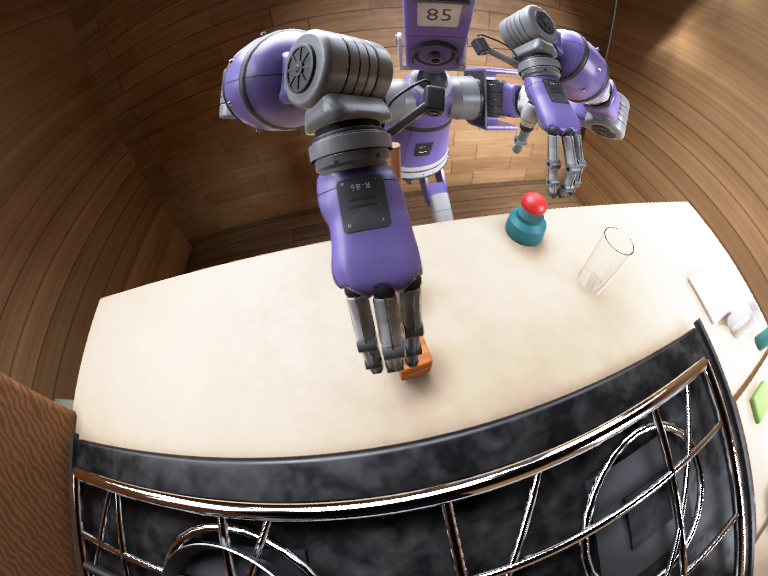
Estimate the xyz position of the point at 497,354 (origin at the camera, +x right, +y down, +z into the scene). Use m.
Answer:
(0.184, 0.108, 0.441)

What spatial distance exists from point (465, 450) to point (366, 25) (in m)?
1.78

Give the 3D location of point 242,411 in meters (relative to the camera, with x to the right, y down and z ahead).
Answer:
(-0.232, 0.202, 0.411)

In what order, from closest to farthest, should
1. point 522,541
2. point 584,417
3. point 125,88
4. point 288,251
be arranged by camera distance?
point 522,541
point 584,417
point 288,251
point 125,88

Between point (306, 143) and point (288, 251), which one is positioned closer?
point (288, 251)

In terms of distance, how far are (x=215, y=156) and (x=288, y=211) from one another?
0.70m

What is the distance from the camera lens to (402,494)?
0.931ft

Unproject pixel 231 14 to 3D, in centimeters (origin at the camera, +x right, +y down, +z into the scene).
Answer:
(-77.7, -139.4, 87.3)

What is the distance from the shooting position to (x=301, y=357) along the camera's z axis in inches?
18.20

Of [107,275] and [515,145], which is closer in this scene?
[515,145]

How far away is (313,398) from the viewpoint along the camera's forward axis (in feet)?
1.38

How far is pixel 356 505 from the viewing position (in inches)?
10.86

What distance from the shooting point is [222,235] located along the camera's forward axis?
2021 mm

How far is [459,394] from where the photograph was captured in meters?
0.41

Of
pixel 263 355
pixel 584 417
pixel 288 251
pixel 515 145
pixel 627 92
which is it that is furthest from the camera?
pixel 627 92

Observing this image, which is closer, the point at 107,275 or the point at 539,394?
the point at 539,394

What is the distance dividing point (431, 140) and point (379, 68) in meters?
0.64

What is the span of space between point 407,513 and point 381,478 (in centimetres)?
6.0

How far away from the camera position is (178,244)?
5.891 feet

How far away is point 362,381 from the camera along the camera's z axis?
0.43 metres

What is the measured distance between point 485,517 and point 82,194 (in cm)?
191.6

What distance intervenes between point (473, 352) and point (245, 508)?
40.7cm

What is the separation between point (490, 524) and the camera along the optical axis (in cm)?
27.6
